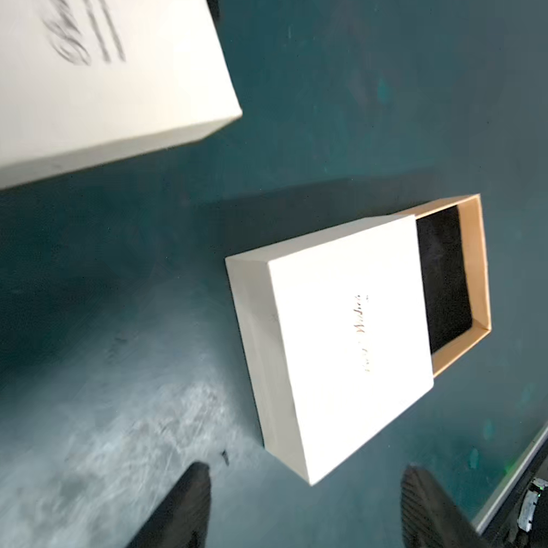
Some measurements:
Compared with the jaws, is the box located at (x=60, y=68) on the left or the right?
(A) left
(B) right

(A)

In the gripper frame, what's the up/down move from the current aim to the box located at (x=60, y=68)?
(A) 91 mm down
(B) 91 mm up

(B)

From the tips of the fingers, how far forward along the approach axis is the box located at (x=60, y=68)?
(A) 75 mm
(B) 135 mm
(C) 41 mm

(C)

